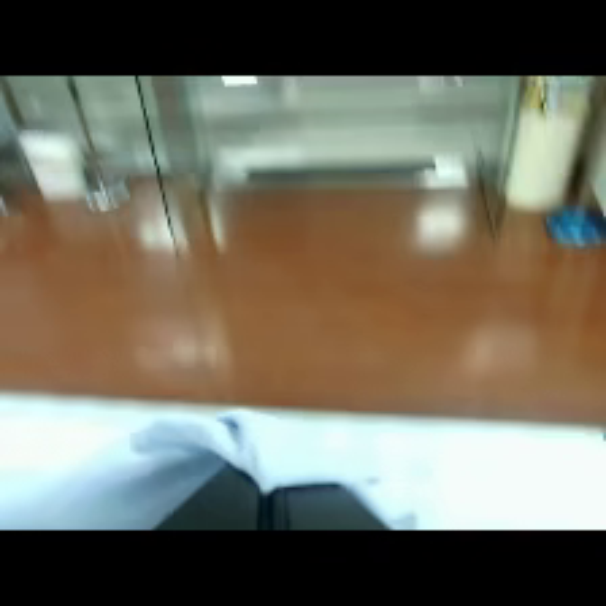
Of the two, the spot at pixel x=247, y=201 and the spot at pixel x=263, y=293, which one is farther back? The spot at pixel x=247, y=201.
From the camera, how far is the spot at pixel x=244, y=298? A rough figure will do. Approx. 1003 millimeters.
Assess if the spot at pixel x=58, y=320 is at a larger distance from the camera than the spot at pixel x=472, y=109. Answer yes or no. No.
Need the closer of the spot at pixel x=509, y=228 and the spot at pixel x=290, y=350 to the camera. The spot at pixel x=290, y=350.
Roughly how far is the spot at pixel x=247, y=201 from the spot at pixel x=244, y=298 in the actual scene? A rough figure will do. Approx. 318 millimeters.
